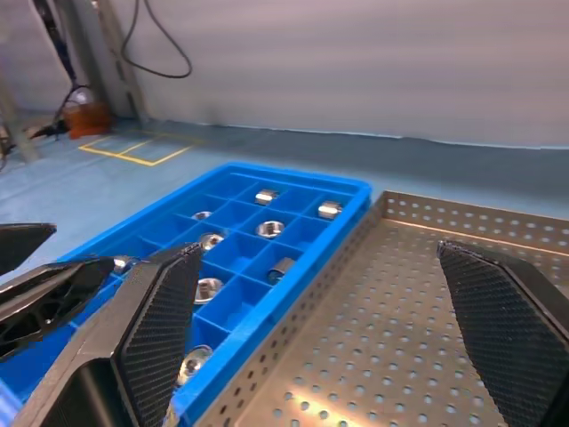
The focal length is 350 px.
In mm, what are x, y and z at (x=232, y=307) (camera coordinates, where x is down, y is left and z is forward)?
(89, 44, 329)

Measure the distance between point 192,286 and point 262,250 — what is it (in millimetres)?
277

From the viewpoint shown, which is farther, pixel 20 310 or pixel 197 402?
pixel 197 402

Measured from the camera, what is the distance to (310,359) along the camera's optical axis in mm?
296

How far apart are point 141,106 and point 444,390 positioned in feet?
3.400

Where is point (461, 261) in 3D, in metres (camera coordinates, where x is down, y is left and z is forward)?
(0.013, -0.048, 0.092)

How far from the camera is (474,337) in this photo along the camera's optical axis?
0.086 metres

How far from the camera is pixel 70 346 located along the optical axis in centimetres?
6.1

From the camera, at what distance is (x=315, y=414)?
0.843ft

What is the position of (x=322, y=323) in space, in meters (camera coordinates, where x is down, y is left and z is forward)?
(0.103, -0.040, 0.327)

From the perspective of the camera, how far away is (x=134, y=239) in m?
0.403

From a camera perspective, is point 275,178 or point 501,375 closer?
point 501,375

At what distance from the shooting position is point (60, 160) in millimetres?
875

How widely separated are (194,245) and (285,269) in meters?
0.261

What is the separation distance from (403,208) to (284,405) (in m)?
0.278

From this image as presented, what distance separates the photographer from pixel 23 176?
818 millimetres

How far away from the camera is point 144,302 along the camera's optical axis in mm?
70

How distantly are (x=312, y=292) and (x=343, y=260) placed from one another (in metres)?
0.067

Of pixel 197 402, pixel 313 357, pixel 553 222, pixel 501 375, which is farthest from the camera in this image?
pixel 553 222

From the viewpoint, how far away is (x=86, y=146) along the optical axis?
93.7 centimetres

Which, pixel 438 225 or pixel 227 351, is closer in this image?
pixel 227 351

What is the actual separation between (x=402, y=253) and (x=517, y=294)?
0.346 meters

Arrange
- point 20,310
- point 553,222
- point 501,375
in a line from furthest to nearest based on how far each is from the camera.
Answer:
point 553,222
point 20,310
point 501,375
